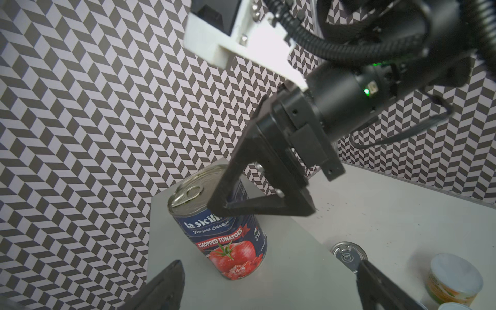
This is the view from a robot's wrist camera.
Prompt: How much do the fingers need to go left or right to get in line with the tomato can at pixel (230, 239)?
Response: About 3.7 cm left.

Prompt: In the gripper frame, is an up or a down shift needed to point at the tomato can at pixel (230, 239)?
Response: The gripper should go down.

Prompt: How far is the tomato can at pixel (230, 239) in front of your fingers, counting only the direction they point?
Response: Close to 6.7 cm.

